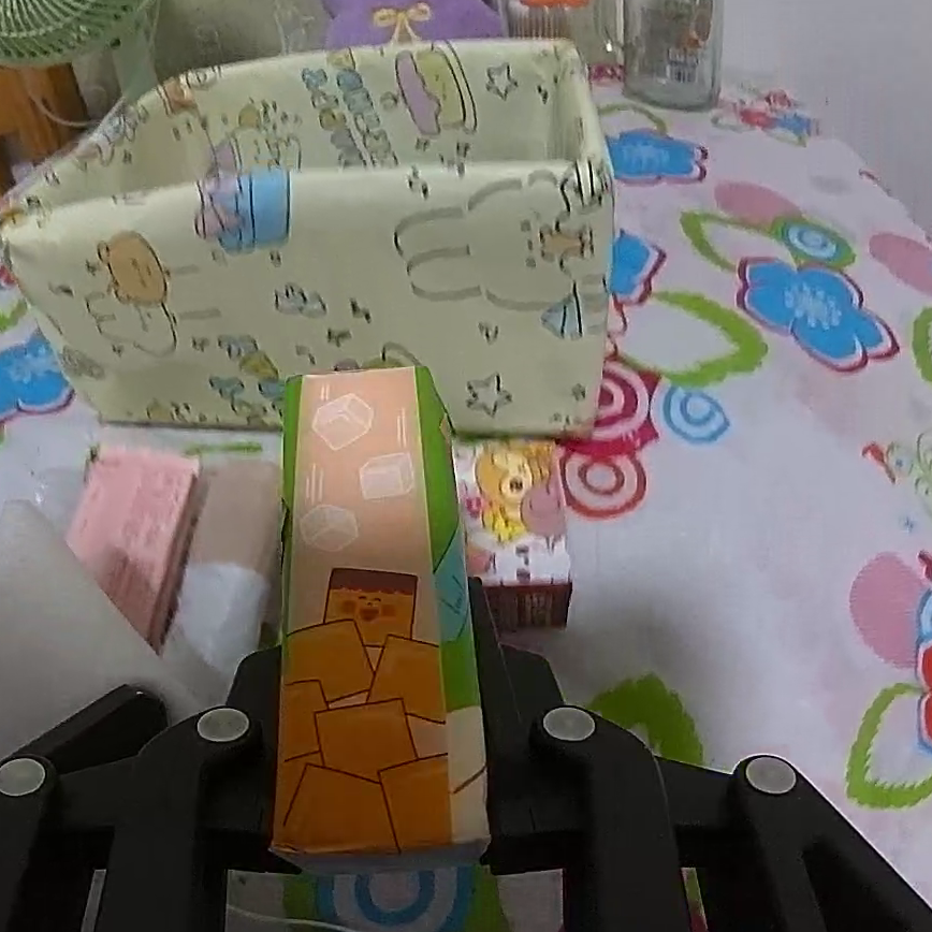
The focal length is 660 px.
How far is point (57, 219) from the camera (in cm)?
17.4
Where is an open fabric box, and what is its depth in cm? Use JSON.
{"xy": [322, 277], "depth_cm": 17.6}
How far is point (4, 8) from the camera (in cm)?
33.3
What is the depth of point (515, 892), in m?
0.123
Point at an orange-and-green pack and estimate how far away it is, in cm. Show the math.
Position in the image: (370, 621)
Edge pixels: (281, 613), (468, 613)
Span in pixels = 468 - 281 = 187 px
Actual span ≈ 2.3 cm
Depth = focal length · actual span / span in pixels = 660 · 2.3 / 187 = 8.1 cm
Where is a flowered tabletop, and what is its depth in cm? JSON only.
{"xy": [827, 470], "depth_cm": 18.9}
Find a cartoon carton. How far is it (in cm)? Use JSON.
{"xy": [521, 529], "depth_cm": 16.6}
